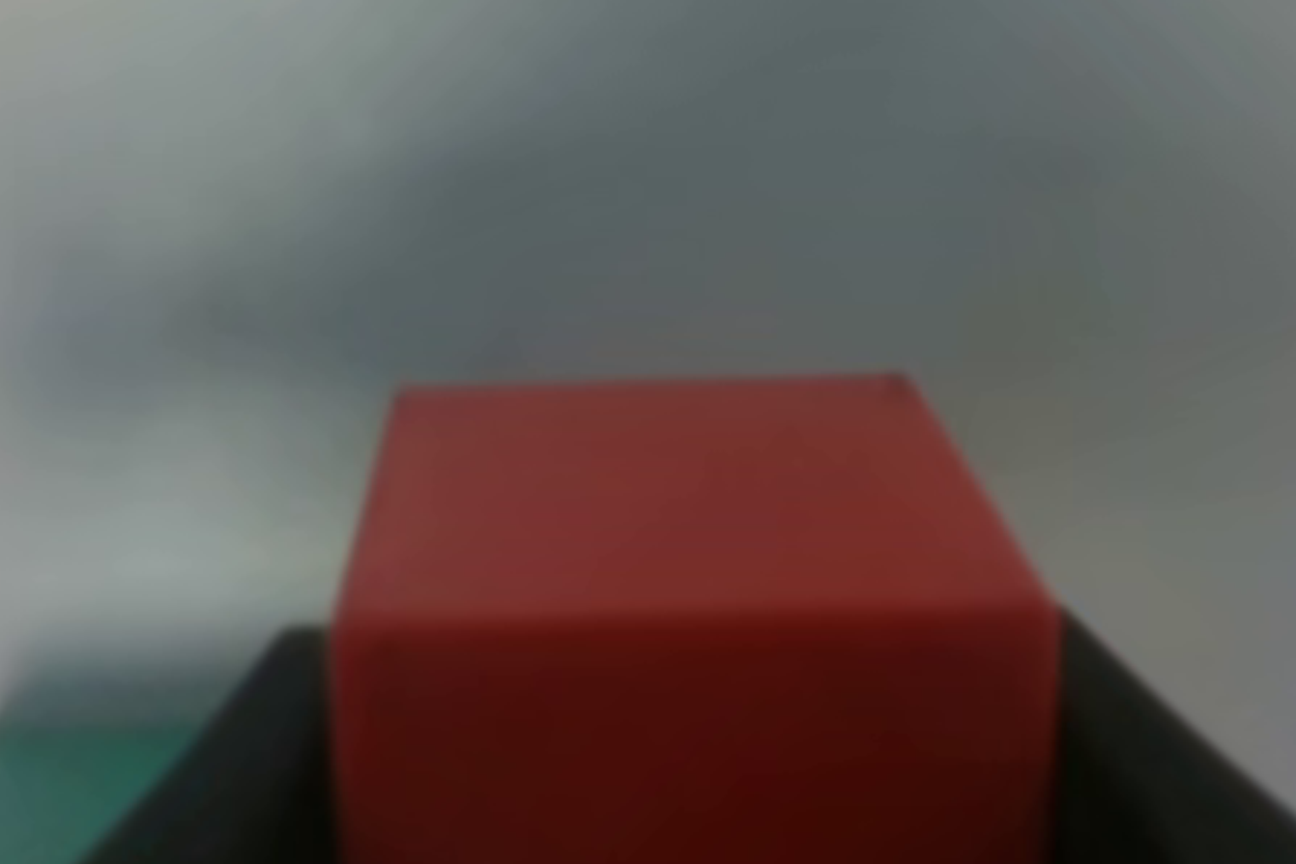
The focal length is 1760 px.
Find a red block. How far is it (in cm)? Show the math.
Location: (697, 650)
Edge pixels: (334, 665), (1056, 665)
Apparent size = 1056 - 334 = 722 px
Real size ~ 4.2 cm
Depth = focal length * real size / apparent size = 1760 * 4.2 / 722 = 10.2 cm
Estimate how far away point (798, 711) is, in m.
0.099
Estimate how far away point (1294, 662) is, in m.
0.177
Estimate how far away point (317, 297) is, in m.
0.170
